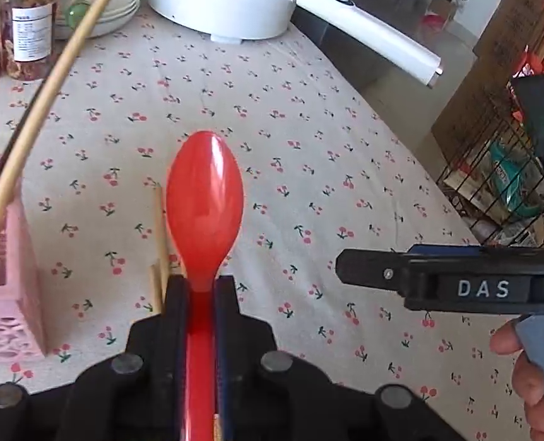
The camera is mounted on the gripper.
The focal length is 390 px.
Comparing pixel x=248, y=360 with pixel x=339, y=345, the object at greater depth is pixel x=339, y=345.
Comparing pixel x=339, y=82 with pixel x=151, y=249, the object at greater depth is pixel x=339, y=82.
Comparing pixel x=389, y=298 with pixel x=103, y=33, the object at greater depth is pixel x=103, y=33.
Pixel x=486, y=297 lies at roughly 131 mm from the camera.
